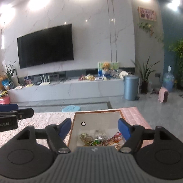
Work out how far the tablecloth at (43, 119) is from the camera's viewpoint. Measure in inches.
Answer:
24.3 in
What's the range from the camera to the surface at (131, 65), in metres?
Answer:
1.960 m
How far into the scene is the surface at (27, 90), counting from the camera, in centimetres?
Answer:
181.5 cm
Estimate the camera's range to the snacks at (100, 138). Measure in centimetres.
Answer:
42.3 cm
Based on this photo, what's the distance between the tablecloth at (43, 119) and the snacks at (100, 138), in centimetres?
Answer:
40.4 cm
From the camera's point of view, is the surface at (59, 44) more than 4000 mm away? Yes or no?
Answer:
no
